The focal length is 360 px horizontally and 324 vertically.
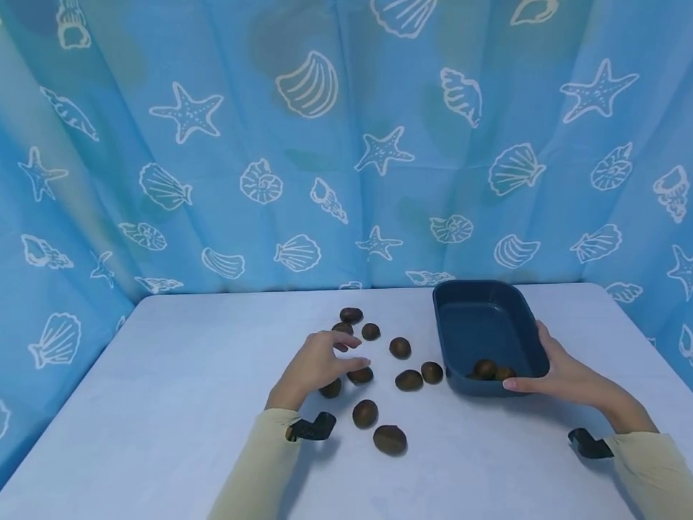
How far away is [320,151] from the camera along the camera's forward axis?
0.59 metres

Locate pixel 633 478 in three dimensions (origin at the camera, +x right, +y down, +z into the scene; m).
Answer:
(0.328, 0.276, 0.395)

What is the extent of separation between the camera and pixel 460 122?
1.754 feet

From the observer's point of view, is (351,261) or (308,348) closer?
(308,348)

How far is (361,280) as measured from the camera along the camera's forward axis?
0.77 metres

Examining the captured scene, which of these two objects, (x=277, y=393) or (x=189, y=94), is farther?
(x=189, y=94)

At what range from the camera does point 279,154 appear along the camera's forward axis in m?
0.61

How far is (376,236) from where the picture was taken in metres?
0.70

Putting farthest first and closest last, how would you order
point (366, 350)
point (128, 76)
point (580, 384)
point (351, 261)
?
point (351, 261), point (366, 350), point (128, 76), point (580, 384)

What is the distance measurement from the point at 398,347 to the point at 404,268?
0.20 meters

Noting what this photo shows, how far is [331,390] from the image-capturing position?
570 mm

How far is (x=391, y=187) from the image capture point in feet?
2.09

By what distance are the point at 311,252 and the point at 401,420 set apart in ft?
1.26

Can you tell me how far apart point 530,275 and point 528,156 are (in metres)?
0.29

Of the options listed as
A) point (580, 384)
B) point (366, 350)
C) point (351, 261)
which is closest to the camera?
point (580, 384)

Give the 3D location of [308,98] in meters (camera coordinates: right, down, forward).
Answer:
(-0.055, -0.261, 0.528)

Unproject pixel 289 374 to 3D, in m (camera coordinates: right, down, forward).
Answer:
(-0.076, 0.172, 0.487)

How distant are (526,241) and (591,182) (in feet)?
0.51

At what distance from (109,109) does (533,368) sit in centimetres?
79.0

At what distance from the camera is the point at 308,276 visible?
30.77 inches

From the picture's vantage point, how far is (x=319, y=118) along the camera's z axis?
21.59 inches

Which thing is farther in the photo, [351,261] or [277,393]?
[351,261]

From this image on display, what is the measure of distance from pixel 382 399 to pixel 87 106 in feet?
2.20
